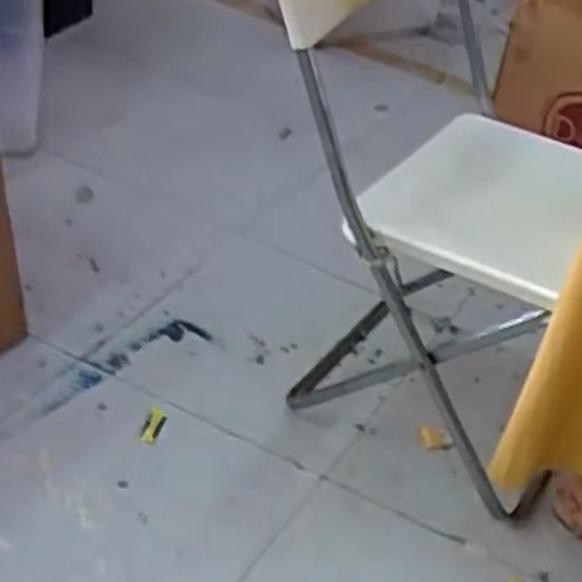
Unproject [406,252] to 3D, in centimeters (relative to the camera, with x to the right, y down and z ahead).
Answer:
(13.9, -4.6, 114.3)

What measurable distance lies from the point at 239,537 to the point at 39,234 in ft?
2.181

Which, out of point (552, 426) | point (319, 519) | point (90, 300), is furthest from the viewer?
point (90, 300)

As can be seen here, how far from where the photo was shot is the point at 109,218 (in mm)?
1788

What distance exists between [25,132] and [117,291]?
0.379 m

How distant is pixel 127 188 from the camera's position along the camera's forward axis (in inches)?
72.97

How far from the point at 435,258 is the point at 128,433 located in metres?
0.550

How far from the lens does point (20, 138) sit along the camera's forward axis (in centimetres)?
183.3

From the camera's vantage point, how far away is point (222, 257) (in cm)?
170.9

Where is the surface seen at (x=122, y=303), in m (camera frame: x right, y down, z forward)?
(-0.267, 0.023, 1.629)

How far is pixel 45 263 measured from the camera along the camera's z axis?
166.9 cm

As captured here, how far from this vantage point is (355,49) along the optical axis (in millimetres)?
2227

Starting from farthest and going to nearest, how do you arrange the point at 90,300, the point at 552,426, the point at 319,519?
the point at 90,300, the point at 319,519, the point at 552,426

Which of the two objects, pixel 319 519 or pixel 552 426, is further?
pixel 319 519

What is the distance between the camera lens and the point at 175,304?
1.631 metres

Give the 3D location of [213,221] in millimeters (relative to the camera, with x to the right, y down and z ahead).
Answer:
(-138, -127, 1841)

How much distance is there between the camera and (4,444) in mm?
1386

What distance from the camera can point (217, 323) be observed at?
160.4 centimetres

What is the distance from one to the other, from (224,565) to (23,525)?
260 mm

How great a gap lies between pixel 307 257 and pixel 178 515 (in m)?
0.573

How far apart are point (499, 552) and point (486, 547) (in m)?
0.019
